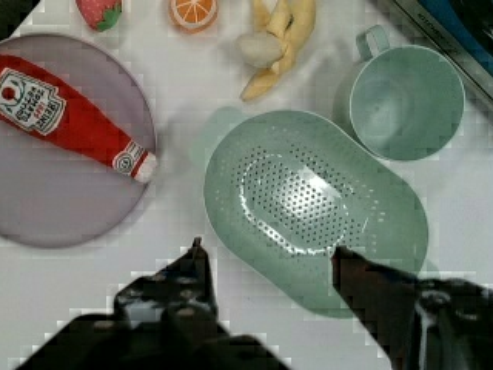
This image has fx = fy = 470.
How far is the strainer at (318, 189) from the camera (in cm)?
50.3
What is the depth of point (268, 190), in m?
0.549
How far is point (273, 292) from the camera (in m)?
0.582
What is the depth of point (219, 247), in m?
0.582
